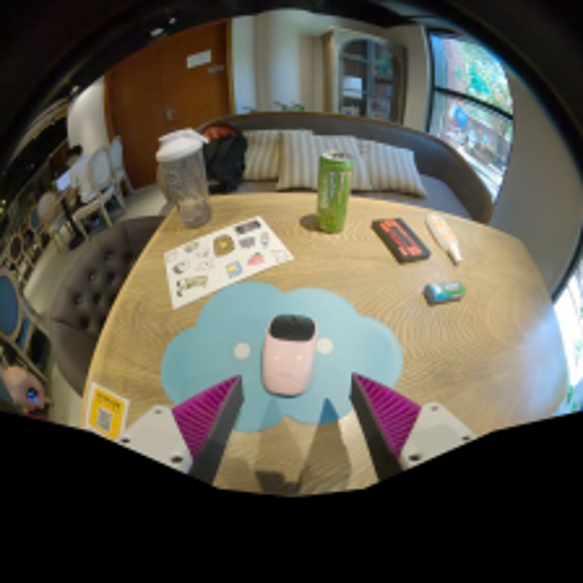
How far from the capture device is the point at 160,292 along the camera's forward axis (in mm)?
346

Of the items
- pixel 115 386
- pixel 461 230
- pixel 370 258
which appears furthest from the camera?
pixel 461 230

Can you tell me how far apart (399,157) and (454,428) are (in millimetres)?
1347

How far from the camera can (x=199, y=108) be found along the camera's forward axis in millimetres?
1952

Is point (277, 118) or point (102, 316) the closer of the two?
point (102, 316)

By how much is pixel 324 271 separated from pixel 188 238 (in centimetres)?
29.0

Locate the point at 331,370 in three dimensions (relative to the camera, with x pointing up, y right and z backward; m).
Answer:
(-0.097, 0.048, -0.262)

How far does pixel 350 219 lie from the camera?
459mm

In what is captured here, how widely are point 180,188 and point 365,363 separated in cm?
43.8

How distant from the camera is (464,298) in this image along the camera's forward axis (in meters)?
0.32

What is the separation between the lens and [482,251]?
41.1cm

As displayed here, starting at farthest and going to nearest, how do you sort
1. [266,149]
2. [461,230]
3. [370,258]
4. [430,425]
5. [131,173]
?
[131,173], [266,149], [461,230], [370,258], [430,425]

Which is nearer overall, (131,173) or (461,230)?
(461,230)

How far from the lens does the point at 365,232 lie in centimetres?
43.0

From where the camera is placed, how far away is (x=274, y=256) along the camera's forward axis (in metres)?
0.39

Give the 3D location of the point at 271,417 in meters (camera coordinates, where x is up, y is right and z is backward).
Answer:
(-0.143, -0.022, -0.228)

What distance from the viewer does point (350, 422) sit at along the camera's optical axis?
0.22m

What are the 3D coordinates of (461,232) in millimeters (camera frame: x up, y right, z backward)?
(150, 441, -452)

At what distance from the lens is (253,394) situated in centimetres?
24.6

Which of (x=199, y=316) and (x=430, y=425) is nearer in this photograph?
(x=430, y=425)

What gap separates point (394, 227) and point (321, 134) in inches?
43.66

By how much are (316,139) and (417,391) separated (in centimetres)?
125.6

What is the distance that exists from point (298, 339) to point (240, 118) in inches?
60.89
